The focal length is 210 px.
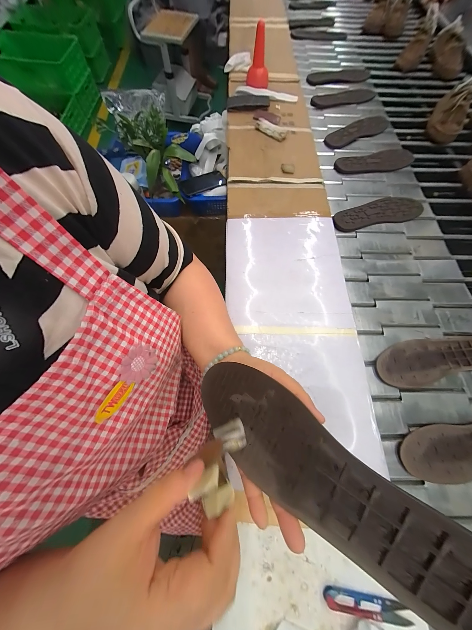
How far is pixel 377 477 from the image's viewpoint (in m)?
0.153

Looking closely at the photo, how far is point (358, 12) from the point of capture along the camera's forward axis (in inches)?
41.70

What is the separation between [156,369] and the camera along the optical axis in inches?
8.88

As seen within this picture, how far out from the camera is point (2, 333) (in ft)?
0.440

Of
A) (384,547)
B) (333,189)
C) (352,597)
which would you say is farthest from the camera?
(333,189)

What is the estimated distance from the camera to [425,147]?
2.226 ft

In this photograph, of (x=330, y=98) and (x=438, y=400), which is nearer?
(x=438, y=400)

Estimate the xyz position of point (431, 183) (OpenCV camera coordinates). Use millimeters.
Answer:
(574, -385, 605)

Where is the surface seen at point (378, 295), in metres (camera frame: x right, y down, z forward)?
(0.324, -0.044, 0.469)

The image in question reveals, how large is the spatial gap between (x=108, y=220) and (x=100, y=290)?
0.065m

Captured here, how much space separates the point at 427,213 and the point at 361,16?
1.336m

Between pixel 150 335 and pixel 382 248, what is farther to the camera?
pixel 382 248

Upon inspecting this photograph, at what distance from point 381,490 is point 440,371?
14.93 inches

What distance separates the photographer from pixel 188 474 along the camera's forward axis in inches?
6.44

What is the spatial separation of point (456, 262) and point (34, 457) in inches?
31.79

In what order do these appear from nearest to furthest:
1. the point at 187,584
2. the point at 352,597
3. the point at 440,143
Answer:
the point at 187,584
the point at 352,597
the point at 440,143

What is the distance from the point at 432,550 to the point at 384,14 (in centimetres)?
183.3

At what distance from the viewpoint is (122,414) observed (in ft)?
0.675

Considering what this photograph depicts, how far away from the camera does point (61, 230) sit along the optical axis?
0.484 ft

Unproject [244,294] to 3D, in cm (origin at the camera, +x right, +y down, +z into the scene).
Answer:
(1.8, -4.2, 41.7)

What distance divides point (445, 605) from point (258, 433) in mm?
150

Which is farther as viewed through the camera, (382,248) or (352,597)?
(382,248)

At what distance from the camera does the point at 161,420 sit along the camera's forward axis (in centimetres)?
25.4
